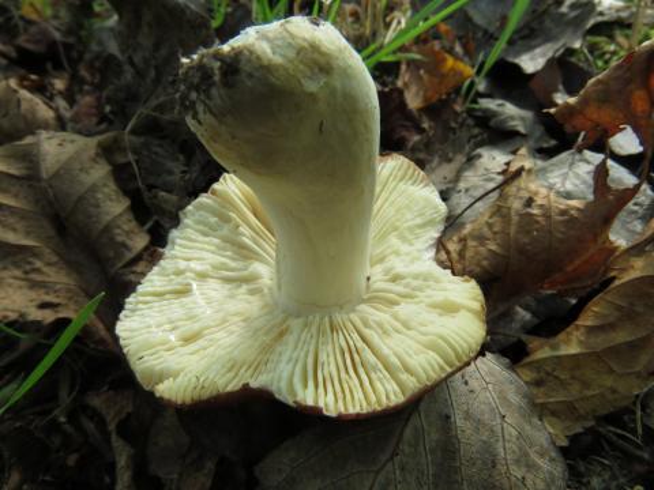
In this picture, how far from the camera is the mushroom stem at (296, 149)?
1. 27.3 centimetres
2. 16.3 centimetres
2.
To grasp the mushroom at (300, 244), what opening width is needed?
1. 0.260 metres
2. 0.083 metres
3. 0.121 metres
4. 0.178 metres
2.
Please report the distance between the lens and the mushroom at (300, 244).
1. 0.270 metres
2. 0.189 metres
2.
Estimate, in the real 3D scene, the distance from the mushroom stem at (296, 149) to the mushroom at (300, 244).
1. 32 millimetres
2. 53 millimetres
1.
